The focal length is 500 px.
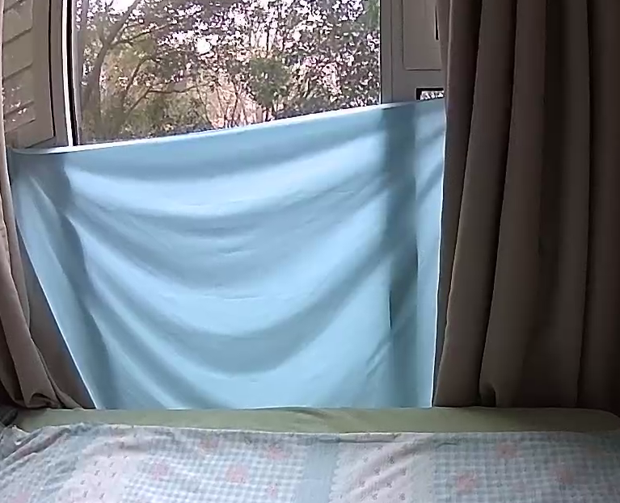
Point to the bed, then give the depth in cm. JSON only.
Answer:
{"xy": [272, 499], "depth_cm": 79.6}

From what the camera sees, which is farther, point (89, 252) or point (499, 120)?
point (89, 252)

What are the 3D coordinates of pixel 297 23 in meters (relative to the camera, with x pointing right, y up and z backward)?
(-0.060, 0.547, -1.099)

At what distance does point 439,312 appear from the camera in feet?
3.207

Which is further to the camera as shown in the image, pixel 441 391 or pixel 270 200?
pixel 270 200

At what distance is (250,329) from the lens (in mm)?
1280

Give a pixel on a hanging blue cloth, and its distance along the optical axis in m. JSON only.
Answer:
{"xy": [223, 272], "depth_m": 1.254}

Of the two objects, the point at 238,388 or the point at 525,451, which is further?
the point at 238,388

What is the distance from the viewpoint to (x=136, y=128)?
4.093 feet

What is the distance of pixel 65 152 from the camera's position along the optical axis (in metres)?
1.263

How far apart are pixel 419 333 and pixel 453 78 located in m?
0.638

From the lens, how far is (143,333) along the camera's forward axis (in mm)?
1361

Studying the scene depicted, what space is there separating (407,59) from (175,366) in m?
0.998

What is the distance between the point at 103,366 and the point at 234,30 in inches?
40.09

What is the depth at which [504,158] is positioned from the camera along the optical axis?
83.4cm

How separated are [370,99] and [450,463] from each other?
80.1 cm

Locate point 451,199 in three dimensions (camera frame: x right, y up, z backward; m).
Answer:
(0.258, 0.102, -0.905)

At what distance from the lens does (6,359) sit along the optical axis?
118.4 cm

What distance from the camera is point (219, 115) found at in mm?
1191
